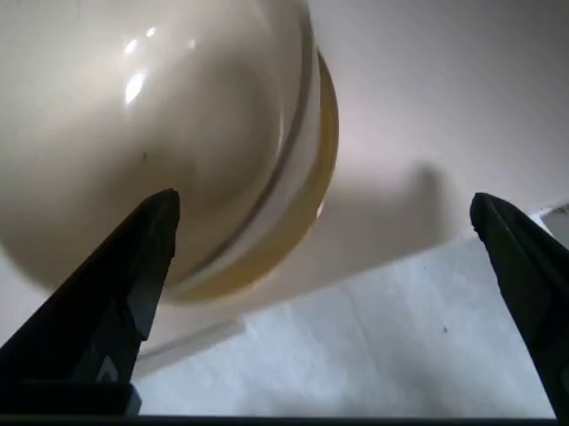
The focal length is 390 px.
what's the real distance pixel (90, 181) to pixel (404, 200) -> 135 millimeters
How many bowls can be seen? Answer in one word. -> One
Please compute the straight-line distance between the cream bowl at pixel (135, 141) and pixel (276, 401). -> 528 millimeters
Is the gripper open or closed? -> Open
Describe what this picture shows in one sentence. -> A shiny cream bowl with a brown rim and a yellowish outer side sits on a pale surface, with the dark fingers of a gripper at the left and right edges.
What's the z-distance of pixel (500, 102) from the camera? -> 149 millimeters
